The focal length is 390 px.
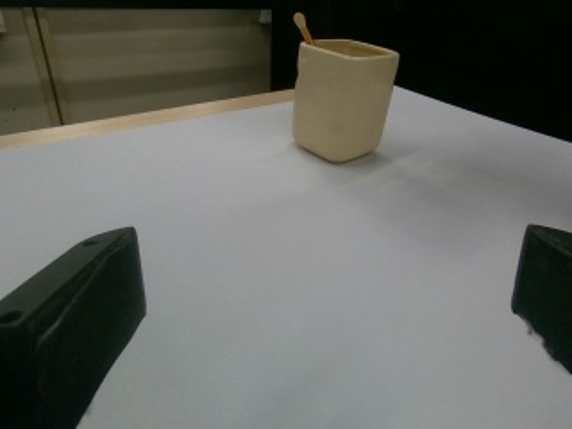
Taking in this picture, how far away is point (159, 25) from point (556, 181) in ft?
4.903

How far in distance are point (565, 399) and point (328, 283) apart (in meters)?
0.142

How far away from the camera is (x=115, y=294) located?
7.3 centimetres

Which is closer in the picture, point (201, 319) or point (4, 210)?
point (201, 319)

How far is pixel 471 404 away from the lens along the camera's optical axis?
0.194 meters

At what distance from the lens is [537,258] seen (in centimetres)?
8.5

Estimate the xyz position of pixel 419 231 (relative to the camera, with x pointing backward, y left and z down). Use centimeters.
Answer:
(-32.1, -11.1, 1.4)

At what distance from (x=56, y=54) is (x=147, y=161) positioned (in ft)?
4.005

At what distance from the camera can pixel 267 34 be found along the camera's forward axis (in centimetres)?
185.6

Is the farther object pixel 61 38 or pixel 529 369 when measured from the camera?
pixel 61 38

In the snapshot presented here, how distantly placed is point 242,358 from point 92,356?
150 millimetres

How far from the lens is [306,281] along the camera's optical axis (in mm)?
261

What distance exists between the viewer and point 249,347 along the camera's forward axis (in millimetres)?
212

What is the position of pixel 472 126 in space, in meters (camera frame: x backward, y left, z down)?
(-0.562, -0.273, -0.129)

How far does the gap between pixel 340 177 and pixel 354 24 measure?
1.234 m

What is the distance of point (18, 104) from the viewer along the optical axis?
4.217ft

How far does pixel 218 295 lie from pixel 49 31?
1.409 meters

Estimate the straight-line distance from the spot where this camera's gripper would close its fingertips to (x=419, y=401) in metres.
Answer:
0.131

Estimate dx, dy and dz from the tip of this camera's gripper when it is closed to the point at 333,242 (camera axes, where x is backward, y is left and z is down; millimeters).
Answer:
(-185, -26, 14)

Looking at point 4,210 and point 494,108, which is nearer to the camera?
point 4,210

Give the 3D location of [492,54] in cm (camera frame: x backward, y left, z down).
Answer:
(-100.4, -54.1, -41.9)

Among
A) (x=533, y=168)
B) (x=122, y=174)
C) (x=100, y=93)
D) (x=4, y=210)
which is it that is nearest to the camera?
(x=4, y=210)

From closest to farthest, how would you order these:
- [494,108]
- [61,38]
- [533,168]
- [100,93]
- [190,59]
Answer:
1. [533,168]
2. [494,108]
3. [61,38]
4. [100,93]
5. [190,59]

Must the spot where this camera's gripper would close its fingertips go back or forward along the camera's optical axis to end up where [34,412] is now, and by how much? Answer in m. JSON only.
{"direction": "back", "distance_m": 0.059}

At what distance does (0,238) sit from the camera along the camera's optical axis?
0.885 ft

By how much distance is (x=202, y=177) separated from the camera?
36.7cm

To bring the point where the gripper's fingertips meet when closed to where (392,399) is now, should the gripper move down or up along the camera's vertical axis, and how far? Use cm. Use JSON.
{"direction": "down", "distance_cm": 8.5}
